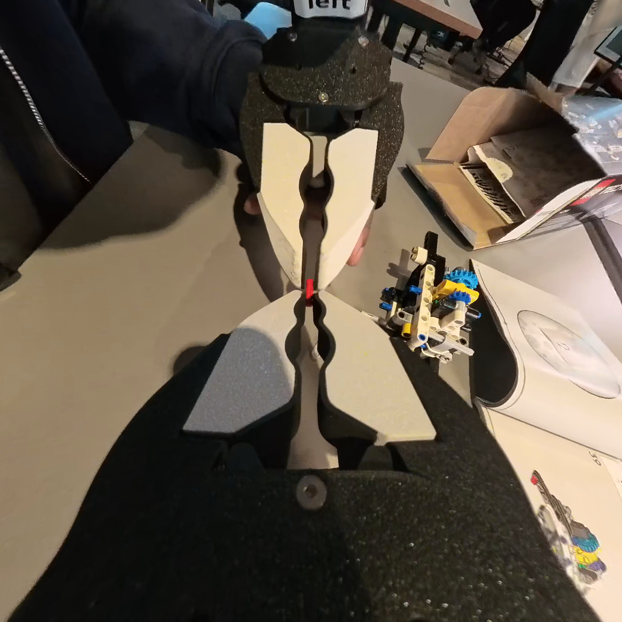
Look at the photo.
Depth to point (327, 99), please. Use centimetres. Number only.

14.3

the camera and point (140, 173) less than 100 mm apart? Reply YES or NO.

NO.

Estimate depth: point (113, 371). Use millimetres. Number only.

154

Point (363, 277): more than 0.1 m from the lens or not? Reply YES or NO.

YES.

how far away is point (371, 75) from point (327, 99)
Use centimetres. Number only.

2.9

